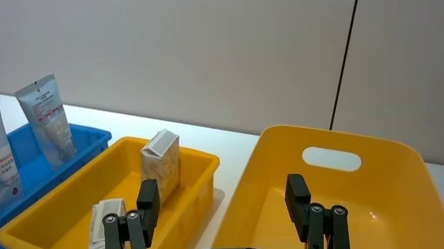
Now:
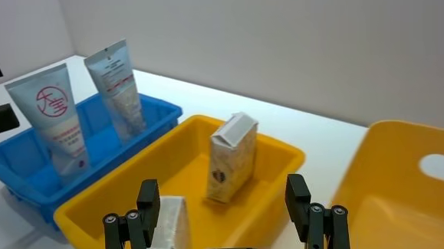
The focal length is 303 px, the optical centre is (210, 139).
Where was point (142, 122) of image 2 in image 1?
[73, 148]
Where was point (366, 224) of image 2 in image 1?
[272, 208]
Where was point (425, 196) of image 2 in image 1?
[309, 180]
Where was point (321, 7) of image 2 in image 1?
[221, 43]
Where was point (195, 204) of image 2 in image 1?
hidden
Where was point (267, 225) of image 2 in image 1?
[195, 220]
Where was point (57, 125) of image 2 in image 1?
out of view
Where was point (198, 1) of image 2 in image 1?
[117, 39]
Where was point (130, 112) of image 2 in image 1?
[62, 139]
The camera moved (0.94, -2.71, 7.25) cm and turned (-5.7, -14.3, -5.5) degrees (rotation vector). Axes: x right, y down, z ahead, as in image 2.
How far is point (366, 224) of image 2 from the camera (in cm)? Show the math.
In image 1: (272, 208)
Lens distortion: small
Corrected for the turn = (272, 208) rotated by (5.7, 14.3, 5.5) degrees = (348, 191)
Disparity in y = 191 - 224 = -33 px
Pixels from centre = 191 - 139 = 52 px
Depth = (focal length · move down - pixels from centre · move ahead) / disparity = (303 · (-2.71) - 52 · 7.25) / (-33) = (-821.13 - 377) / (-33) = -1198.13 / (-33) = 36.3 cm
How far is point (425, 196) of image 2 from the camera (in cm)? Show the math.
In image 1: (309, 180)
Lens distortion: small
Corrected for the turn = (309, 180) rotated by (5.7, 14.3, 5.5) degrees = (397, 167)
Disparity in y = 167 - 196 = -29 px
Pixels from centre = 167 - 139 = 28 px
Depth = (focal length · move down - pixels from centre · move ahead) / disparity = (303 · (-2.71) - 28 · 7.25) / (-29) = (-821.13 - 203) / (-29) = -1024.13 / (-29) = 35.3 cm
